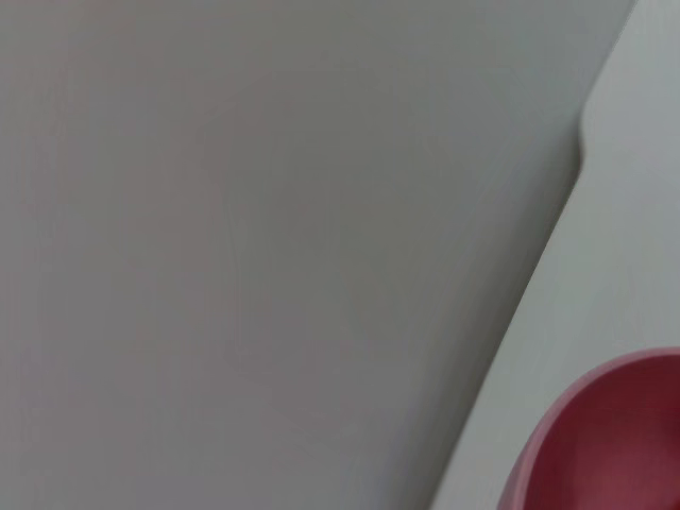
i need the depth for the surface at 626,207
40.9 cm

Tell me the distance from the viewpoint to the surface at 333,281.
36.8 cm

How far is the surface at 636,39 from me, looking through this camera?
46.7 cm

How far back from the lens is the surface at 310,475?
38.9 cm

